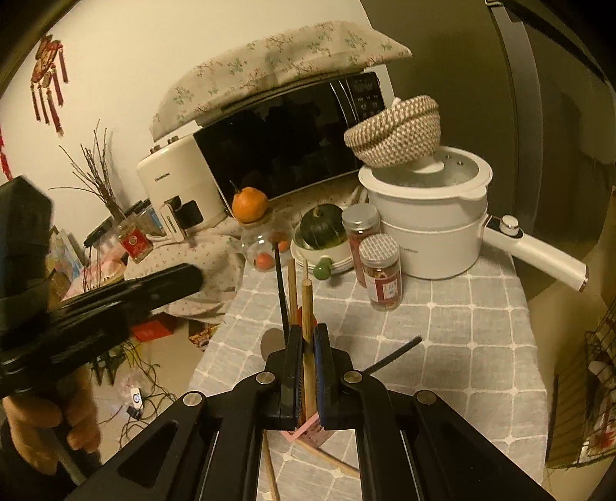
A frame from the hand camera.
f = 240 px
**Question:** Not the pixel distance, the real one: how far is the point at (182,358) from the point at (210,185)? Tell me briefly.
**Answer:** ~702 mm

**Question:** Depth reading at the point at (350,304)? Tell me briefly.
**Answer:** The point at (350,304) sits about 408 mm away.

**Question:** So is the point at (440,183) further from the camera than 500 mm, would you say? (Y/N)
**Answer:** N.

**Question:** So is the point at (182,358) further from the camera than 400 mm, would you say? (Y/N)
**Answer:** Y.

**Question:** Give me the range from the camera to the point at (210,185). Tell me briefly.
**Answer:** Around 604 mm.

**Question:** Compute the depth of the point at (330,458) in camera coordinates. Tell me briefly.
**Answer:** The camera is 228 mm from the point at (330,458).

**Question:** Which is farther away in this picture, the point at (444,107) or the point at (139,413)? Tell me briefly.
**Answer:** The point at (139,413), it's more distant.

